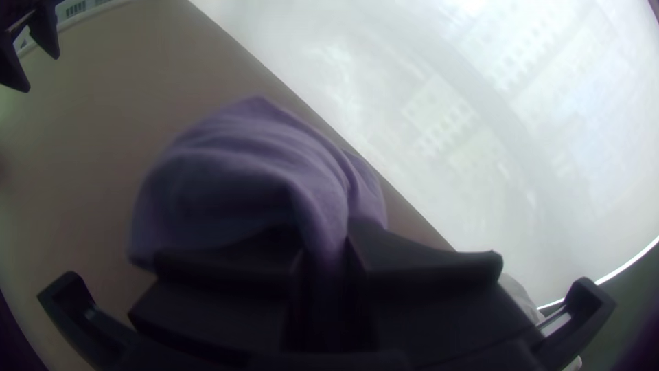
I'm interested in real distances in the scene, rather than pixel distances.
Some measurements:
Euclidean the point at (329, 31)–the point at (321, 122) - 262 millimeters
the point at (349, 77) camera range - 520 millimeters
the point at (367, 35) range from camera - 470 millimeters
the point at (502, 156) distance from viewpoint - 431 millimeters
Euclidean distance the point at (386, 106) to the point at (349, 77) - 107 millimeters
